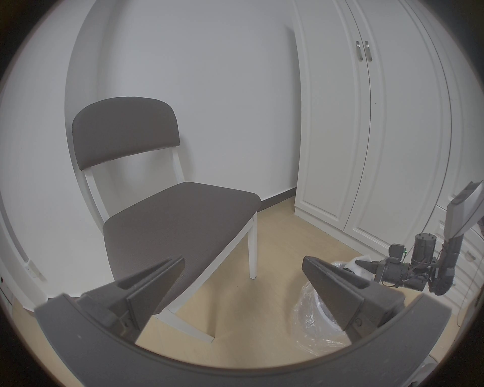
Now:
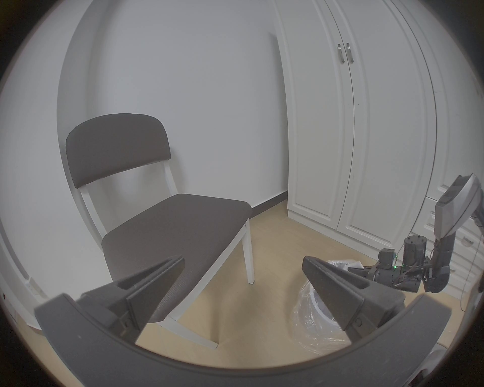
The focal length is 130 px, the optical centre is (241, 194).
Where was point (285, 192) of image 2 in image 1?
[294, 188]
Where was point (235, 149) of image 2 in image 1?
[245, 140]
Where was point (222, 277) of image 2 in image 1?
[223, 270]
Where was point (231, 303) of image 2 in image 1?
[231, 296]
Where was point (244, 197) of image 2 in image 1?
[253, 189]
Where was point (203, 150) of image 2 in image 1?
[213, 139]
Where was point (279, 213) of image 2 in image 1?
[286, 209]
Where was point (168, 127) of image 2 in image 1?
[178, 113]
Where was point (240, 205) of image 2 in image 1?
[250, 197]
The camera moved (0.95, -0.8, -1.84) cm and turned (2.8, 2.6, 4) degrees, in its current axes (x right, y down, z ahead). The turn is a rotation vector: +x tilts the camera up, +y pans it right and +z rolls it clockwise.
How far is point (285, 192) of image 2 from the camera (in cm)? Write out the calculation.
Match in image 1: (294, 188)
Lens distortion: small
With the camera's turn undone = (294, 188) rotated by (-2.8, -2.6, -4) degrees = (287, 191)
Disparity in x = 287 - 285 = 2 px, too small to triangulate
Depth by eye: about 125.4 cm
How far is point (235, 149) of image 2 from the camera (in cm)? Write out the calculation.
Match in image 1: (245, 140)
Lens distortion: small
With the camera's turn undone = (245, 140) rotated by (-2.8, -2.6, -4) degrees = (236, 147)
Disparity in y = 147 - 149 = -2 px, too small to triangulate
Depth by eye: about 81.3 cm
